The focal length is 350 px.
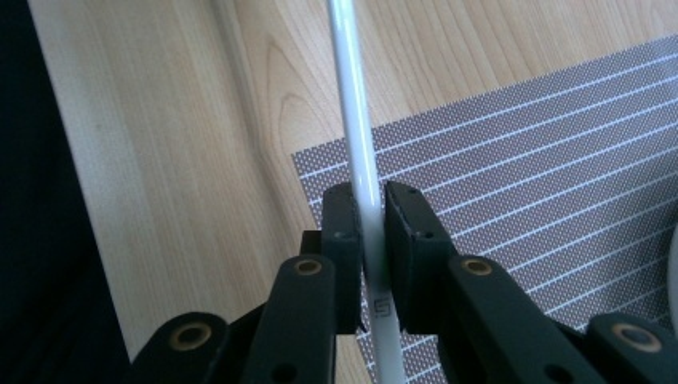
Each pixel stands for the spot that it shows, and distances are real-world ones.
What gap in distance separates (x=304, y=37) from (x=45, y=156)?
131 mm

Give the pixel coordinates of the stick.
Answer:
(352, 104)

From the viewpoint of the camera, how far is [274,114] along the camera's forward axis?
16.7 centimetres

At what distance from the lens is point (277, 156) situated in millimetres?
164

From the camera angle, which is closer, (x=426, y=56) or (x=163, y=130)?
(x=163, y=130)

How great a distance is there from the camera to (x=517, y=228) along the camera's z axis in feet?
0.57

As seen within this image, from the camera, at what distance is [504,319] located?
5.6 cm

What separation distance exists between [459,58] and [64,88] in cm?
19.3

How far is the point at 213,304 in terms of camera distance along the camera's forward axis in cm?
14.8

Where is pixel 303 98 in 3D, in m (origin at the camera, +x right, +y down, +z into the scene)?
(-0.017, -0.045, 0.170)

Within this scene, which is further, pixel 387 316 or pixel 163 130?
pixel 163 130

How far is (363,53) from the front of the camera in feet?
0.59

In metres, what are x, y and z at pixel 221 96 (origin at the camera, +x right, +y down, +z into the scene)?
(-0.055, -0.045, 0.164)

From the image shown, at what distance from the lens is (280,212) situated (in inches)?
6.26

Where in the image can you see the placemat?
(520,184)

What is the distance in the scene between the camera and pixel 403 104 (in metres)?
0.18

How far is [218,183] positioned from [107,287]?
0.06 m

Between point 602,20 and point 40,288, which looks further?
point 602,20

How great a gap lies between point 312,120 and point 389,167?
4.4 cm
